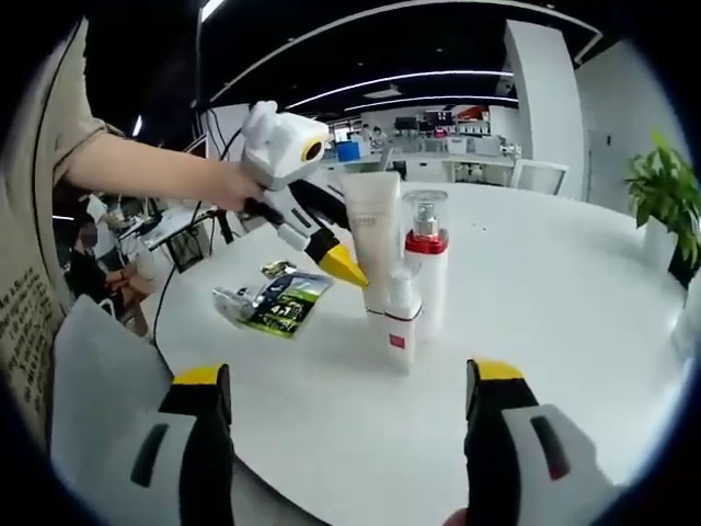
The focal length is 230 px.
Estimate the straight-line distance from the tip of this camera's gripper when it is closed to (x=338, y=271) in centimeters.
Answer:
11.0

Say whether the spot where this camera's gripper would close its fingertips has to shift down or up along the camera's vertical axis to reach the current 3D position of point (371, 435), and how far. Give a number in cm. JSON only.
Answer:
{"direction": "down", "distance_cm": 10.1}

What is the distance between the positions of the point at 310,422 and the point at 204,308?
1.064ft

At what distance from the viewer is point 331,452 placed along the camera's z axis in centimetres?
15.3

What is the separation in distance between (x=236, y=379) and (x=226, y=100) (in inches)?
203.59

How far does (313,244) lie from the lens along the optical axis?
0.220 metres

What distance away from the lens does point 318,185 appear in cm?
24.9

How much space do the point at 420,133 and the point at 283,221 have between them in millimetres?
5040

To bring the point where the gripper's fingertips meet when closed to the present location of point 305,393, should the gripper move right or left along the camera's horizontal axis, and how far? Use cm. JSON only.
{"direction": "left", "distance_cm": 5.7}

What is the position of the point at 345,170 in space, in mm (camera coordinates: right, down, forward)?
(-27, -1155, 2732)

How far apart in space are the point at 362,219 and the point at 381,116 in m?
5.701

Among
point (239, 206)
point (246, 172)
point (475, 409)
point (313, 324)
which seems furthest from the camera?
point (313, 324)

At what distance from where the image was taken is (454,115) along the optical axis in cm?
389.0

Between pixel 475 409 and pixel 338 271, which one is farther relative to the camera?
pixel 338 271

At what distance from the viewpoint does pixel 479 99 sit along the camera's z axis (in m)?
3.633

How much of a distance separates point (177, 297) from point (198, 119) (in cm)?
65.8

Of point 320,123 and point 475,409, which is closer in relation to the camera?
point 475,409

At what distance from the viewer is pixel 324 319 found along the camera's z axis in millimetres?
319

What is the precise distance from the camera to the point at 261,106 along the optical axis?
0.162 metres

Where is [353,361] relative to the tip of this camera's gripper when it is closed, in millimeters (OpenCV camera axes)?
(-5, 57, 119)

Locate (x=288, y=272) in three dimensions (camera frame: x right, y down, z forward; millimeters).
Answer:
(-119, 20, 457)

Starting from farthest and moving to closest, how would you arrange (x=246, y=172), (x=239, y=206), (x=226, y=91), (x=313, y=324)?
(x=226, y=91), (x=313, y=324), (x=239, y=206), (x=246, y=172)

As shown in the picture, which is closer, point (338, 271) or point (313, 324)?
point (338, 271)

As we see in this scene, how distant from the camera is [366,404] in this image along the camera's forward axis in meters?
0.195

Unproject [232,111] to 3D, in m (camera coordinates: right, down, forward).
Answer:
(-2.272, -2.996, 3.419)

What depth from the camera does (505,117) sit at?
340.3 centimetres

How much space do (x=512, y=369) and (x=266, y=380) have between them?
0.817 ft
